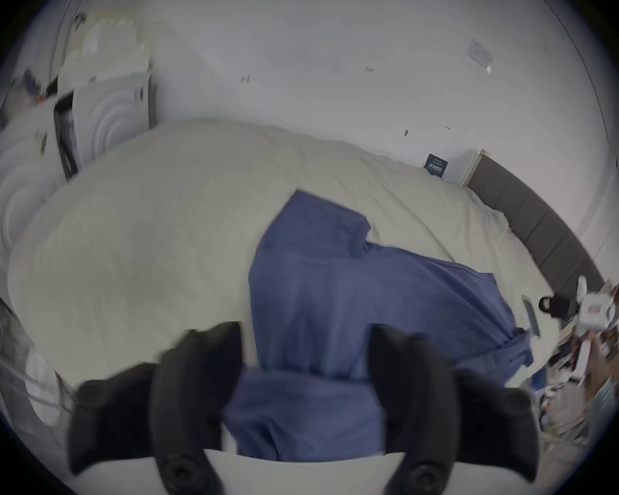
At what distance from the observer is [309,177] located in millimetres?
544

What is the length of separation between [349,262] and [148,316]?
303mm

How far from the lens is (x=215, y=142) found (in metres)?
0.614

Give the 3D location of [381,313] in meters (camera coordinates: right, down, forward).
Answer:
(0.082, 0.076, 0.208)

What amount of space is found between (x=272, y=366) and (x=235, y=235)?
0.730ft

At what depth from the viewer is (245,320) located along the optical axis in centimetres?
23.6

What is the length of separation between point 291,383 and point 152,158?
0.711m

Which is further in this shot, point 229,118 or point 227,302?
point 229,118

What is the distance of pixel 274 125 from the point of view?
3.173 ft

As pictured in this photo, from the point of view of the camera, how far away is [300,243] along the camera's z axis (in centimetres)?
33.9

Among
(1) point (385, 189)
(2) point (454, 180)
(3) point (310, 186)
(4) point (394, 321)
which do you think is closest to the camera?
(4) point (394, 321)

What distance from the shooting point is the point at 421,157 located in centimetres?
107.3

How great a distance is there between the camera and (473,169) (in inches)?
39.50

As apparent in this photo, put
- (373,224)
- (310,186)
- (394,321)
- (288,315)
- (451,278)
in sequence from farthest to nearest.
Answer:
(310,186)
(373,224)
(451,278)
(288,315)
(394,321)

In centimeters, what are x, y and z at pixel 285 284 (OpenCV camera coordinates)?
(-3.3, 5.2, 27.6)

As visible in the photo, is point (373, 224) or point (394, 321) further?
point (373, 224)

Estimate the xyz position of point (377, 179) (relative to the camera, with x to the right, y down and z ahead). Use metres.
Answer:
(0.243, -0.240, 0.654)

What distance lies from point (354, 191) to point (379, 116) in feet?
2.470

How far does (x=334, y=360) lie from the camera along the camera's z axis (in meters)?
0.220

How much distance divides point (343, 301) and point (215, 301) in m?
0.168

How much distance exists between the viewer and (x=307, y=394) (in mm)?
186

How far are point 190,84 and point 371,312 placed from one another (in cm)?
139.4

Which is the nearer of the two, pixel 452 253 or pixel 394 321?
pixel 394 321
